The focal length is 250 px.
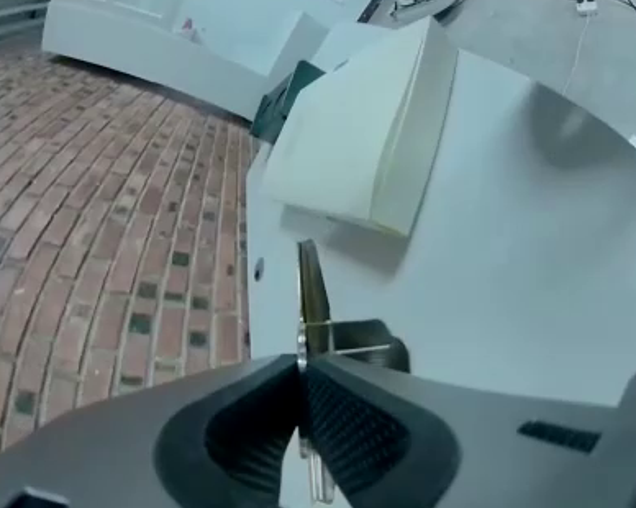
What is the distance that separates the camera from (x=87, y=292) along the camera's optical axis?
0.371 m

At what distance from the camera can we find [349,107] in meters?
0.275

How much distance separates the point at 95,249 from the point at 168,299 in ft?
0.663

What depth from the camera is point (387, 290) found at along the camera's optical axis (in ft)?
0.864

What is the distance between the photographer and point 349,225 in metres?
0.337

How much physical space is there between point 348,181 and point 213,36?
6.253ft

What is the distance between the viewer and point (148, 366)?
1.233 ft

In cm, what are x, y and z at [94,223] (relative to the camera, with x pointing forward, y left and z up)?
(45.0, 52.6, 6.5)

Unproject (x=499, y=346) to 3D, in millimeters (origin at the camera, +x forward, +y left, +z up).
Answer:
(163, -137, -71)

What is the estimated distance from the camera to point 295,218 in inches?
18.61

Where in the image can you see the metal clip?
(313, 297)

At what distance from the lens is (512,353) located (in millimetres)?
154

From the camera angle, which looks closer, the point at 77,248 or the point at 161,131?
the point at 77,248

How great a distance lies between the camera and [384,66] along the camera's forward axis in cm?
23.7

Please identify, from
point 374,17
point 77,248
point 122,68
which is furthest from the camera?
point 374,17

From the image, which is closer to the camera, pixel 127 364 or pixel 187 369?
pixel 127 364

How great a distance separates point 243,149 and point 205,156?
0.779 feet

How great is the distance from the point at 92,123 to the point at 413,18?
69.59 inches
